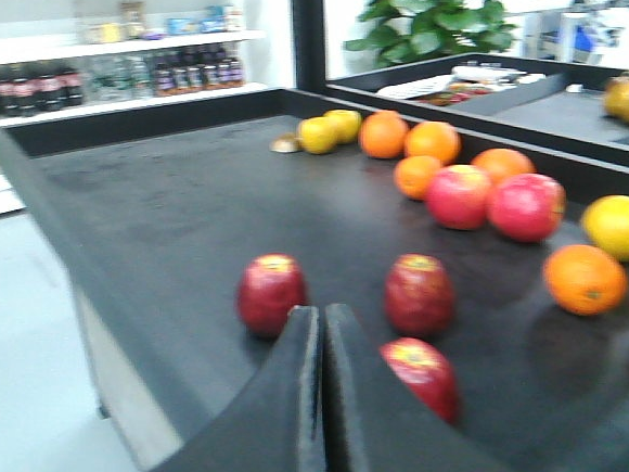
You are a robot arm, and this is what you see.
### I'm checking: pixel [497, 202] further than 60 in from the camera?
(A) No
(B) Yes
(A)

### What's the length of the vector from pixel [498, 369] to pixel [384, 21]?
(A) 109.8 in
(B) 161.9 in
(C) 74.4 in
(A)

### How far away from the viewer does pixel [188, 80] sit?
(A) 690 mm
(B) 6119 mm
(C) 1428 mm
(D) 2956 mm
(D)

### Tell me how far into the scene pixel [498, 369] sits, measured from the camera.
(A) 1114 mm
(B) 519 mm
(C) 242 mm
(B)

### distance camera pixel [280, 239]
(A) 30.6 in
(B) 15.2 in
(A)

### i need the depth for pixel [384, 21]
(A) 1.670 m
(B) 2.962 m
(B)

